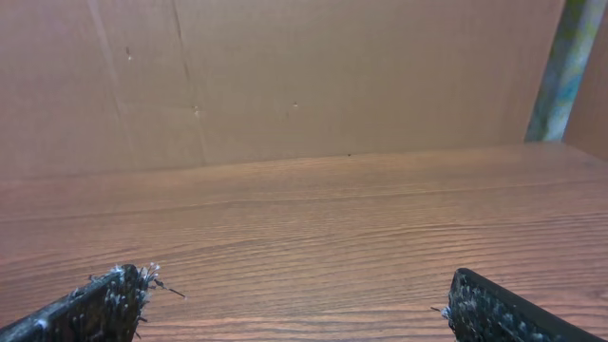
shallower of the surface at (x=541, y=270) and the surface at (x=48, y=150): surface at (x=541, y=270)
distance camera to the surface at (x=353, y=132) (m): 0.622
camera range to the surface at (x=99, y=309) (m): 0.075
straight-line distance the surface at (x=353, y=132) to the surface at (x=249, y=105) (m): 0.213
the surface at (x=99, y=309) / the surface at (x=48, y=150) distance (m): 0.721
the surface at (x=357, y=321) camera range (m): 0.287
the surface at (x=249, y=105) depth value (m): 0.596
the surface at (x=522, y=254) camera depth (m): 0.349
